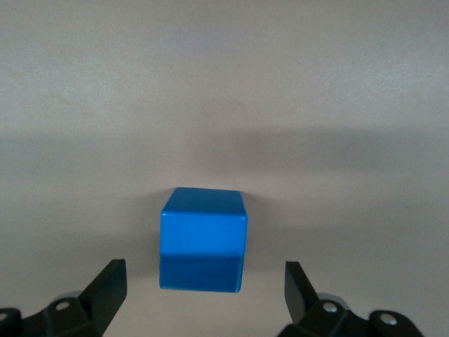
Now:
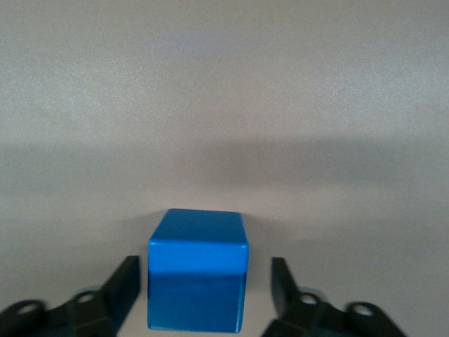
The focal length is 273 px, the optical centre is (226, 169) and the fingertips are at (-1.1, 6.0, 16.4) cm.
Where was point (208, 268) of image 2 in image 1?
[212, 236]
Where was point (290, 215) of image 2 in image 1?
[286, 195]
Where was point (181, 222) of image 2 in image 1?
[188, 198]
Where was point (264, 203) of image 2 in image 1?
[262, 182]
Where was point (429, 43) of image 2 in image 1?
[414, 38]
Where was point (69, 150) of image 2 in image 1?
[86, 133]
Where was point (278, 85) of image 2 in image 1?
[276, 75]
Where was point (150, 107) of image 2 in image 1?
[159, 94]
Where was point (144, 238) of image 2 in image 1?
[154, 212]
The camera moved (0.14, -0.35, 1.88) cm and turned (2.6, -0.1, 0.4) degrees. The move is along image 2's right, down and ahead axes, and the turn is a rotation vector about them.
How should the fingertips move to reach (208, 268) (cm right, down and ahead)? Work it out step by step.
Match in image 1: (212, 236)
Lens distortion: small
Without the rotation = (212, 236) rotated by (-2.6, 0.1, -0.4) degrees = (213, 249)
Disparity in y = 249 - 268 = -19 px
Pixels from centre = 249 - 169 = 80 px
Depth = (focal length * move down - pixels from centre * move ahead) / disparity = (273 * (-0.35) - 80 * 1.88) / (-19) = (-95.55 - 150.4) / (-19) = -245.95 / (-19) = 12.9 cm
Right of the camera = (x - centre x) * depth / focal length = (208 - 226) * 12.9 / 273 = -0.9 cm
Down from the camera = (y - centre y) * depth / focal length = (268 - 169) * 12.9 / 273 = 4.7 cm
Offset = (right, down, depth) - fingertips = (-0.9, 4.7, 12.9) - (-1.1, 6.0, 16.4) = (0.2, -1.3, -3.5) cm
If I closed now, would that point be between the fingertips? maybe
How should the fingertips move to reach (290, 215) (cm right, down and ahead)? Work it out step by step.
Match in image 1: (286, 195)
Lens distortion: small
Without the rotation = (286, 195) rotated by (-2.6, 0.1, -0.4) degrees = (287, 207)
Disparity in y = 207 - 215 = -8 px, too small to triangulate
Estimated depth ≈ 17.8 cm
Right of the camera = (x - centre x) * depth / focal length = (290 - 226) * 17.8 / 273 = 4.2 cm
Down from the camera = (y - centre y) * depth / focal length = (215 - 169) * 17.8 / 273 = 3.0 cm
Offset = (right, down, depth) - fingertips = (4.2, 3.0, 17.8) - (-1.1, 6.0, 16.4) = (5.3, -3.0, 1.4) cm
If I closed now, would that point be between the fingertips? no
